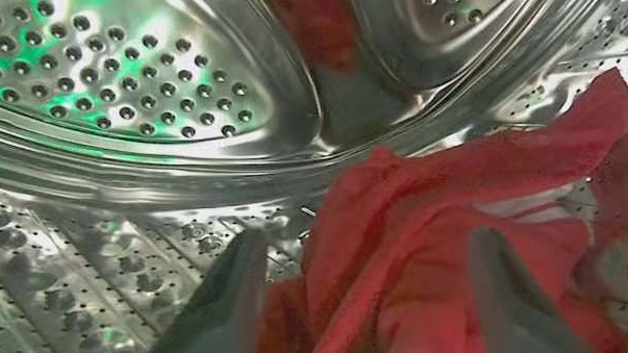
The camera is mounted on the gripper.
Prompt: Depth of the point at 368,131 from the viewer? Give it in inches.
Response: 15.4 in

Prompt: how far between the point at 287,52 and the point at 303,117
Give it in inches.
Response: 1.9 in

Prompt: Tell me which of the point at 453,303 and the point at 297,103 sits nearer to the lens.
Response: the point at 453,303

Prompt: How far does the point at 405,143 lie from the point of view of this shot? Give it in inches.
Response: 14.6 in

Prompt: how far away is the point at 303,117 from the camera in this shot
Give it in inches.
Response: 14.8 in

Prompt: Check whether the distance from the camera to the point at 613,2 is below 20 in.
Response: yes

Prompt: Using depth, how far is the point at 297,103 from the point at 453,303? Give it in inches.
Response: 9.5 in

Prompt: For this image, is the point at 287,52 less than 30 in away from the camera?
Response: yes

